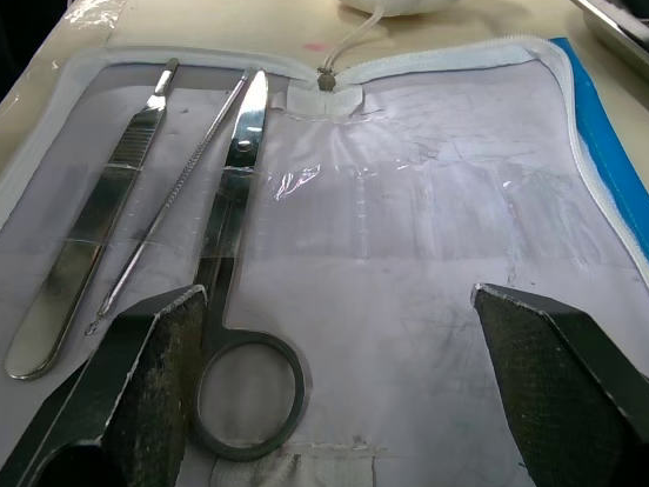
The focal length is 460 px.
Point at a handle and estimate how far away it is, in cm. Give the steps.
Location: (229, 339)
Edge pixels: (230, 459), (271, 336)
Size in the image = √((271 - 230)² + (459 - 336)²) = 130 px
True size ≈ 2.4 cm
Depth = focal length · true size / size in the image = 460 · 2.4 / 130 = 8.5 cm
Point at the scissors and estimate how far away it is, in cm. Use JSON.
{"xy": [216, 267], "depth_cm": 10.1}
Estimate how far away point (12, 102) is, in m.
0.155
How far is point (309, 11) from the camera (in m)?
0.198
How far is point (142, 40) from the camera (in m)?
0.182
